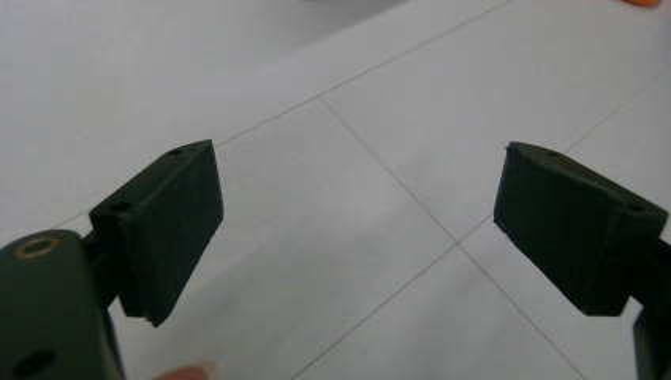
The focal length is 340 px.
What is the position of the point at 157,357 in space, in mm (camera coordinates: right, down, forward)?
(-56, 52, 107)

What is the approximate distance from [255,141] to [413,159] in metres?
0.07

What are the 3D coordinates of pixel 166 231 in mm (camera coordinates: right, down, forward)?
(-37, 9, 74)

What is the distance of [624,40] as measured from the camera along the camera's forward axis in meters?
0.21

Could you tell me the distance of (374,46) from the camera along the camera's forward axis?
189 millimetres

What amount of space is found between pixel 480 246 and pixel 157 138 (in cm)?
14.2

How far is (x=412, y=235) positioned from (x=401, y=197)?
1.7 cm

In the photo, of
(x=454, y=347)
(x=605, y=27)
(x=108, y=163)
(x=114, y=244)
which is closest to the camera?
(x=114, y=244)

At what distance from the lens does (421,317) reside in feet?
0.39

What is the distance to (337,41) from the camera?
18.8 cm

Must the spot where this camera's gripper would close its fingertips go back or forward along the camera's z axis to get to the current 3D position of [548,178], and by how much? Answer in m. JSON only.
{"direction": "back", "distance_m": 0.031}

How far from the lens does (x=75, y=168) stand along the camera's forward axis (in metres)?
0.14

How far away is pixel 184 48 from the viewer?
177 mm

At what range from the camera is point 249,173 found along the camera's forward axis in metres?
0.14

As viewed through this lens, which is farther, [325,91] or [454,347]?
[325,91]

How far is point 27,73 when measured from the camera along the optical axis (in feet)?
0.53

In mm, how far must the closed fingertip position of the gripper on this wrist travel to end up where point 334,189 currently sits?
35

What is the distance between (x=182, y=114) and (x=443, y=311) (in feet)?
0.45

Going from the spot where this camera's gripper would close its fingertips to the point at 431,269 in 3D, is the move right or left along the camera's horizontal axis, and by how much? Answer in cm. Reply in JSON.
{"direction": "right", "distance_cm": 3.1}

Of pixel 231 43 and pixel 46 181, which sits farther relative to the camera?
pixel 231 43

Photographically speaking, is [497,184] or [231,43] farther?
[231,43]

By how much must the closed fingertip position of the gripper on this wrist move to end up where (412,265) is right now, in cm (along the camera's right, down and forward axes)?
(2.4, 3.3, 2.1)

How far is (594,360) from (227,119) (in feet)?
0.56

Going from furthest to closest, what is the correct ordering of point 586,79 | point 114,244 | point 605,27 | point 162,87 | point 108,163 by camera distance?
point 605,27, point 586,79, point 162,87, point 108,163, point 114,244

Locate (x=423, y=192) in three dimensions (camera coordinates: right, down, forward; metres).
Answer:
(0.037, 0.001, 0.145)

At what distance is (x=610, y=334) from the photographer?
12.1 cm

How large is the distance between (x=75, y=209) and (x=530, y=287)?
174 millimetres
